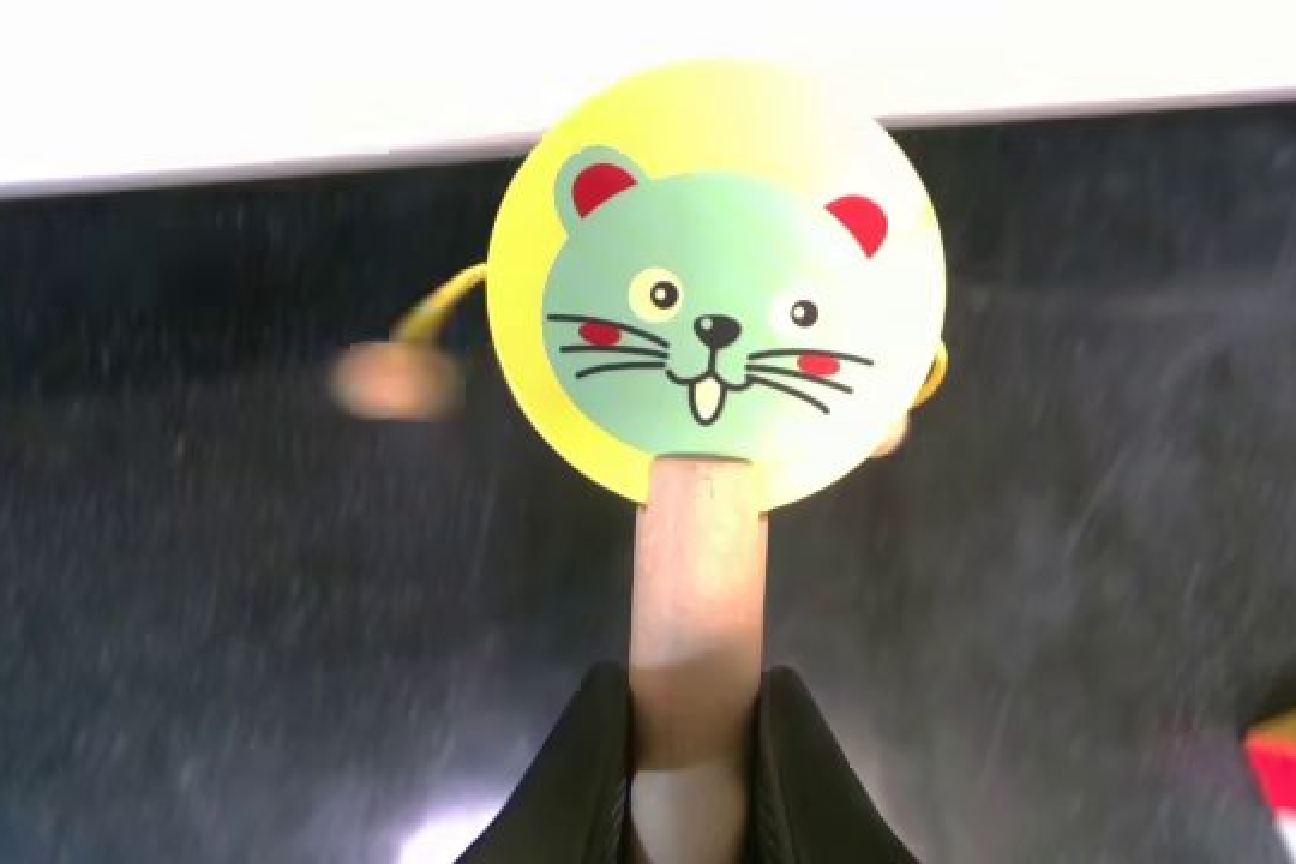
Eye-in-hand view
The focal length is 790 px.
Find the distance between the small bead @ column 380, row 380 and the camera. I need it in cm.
24.7 cm from the camera.

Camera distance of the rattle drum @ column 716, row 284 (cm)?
It's about 7.6 cm away.

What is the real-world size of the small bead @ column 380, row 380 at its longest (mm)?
It's 40 mm long.

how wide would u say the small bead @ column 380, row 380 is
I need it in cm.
My estimate is 2.4 cm.

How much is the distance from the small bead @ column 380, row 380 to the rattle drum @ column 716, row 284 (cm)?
Best guess: 19.9 cm.

